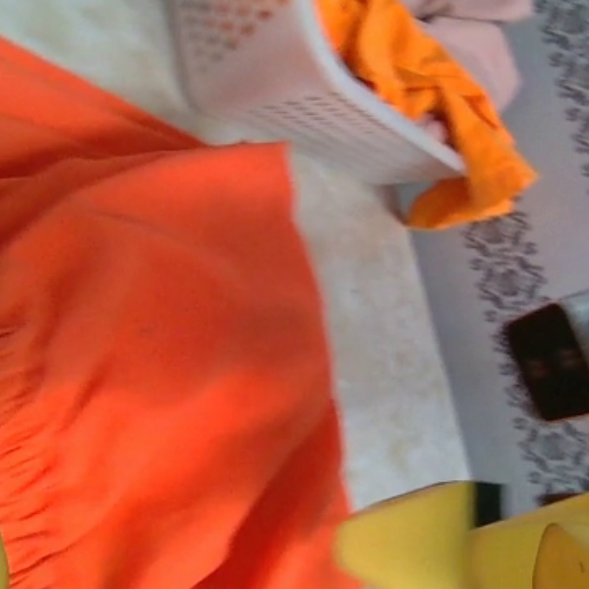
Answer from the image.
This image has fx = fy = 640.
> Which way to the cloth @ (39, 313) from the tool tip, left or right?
For the cloth @ (39, 313), it's left.
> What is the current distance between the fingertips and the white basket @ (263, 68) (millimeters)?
It measures 295 mm.
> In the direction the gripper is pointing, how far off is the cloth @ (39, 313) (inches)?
About 4.1 in, forward only.
